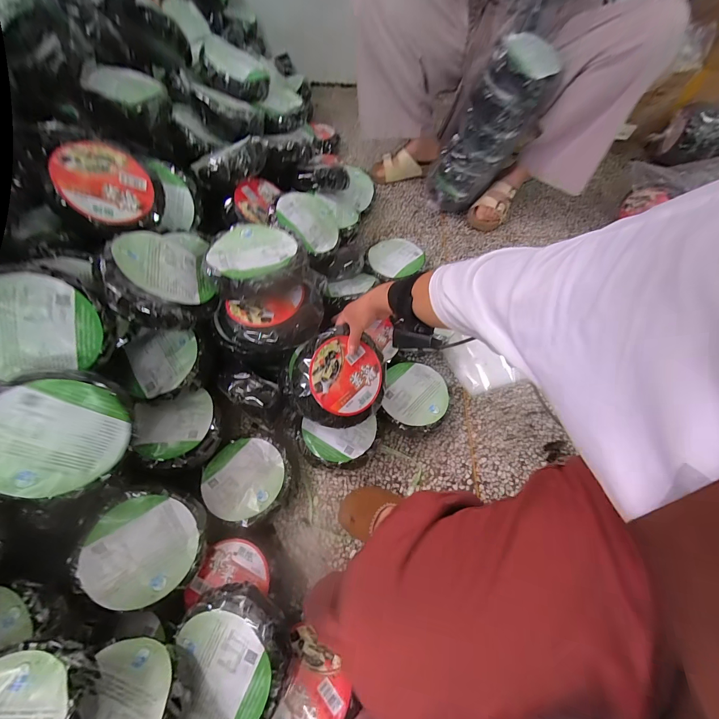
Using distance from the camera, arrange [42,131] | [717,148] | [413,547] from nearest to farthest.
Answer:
[413,547]
[42,131]
[717,148]

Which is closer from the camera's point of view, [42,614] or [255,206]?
[42,614]

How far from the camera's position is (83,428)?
445 mm

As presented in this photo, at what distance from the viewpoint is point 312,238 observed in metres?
0.75

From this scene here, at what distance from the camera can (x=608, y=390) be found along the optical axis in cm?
22.0

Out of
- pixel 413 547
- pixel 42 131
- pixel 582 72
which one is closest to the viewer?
pixel 413 547

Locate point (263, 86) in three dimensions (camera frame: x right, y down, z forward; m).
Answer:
(-0.264, -0.755, 0.901)

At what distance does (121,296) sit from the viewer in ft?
1.59

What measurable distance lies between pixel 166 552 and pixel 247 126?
0.93 meters

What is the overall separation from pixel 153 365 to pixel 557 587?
0.65m

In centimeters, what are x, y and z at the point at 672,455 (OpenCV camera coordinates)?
(17.4, 5.3, 18.1)

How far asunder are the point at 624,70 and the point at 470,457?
87.3 centimetres

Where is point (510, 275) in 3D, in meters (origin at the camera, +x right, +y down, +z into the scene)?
(0.136, -0.076, 0.295)

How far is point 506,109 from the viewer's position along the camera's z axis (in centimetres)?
79.6

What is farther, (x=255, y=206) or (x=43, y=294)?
(x=255, y=206)

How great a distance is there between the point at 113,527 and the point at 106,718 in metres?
0.22

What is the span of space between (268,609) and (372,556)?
0.35 m

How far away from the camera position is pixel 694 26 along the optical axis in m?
0.96

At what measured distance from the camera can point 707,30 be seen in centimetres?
97.5

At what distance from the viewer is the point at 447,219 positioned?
3.607ft

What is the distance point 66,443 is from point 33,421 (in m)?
0.05

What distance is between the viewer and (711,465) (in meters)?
0.16

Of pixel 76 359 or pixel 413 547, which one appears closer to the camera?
pixel 413 547
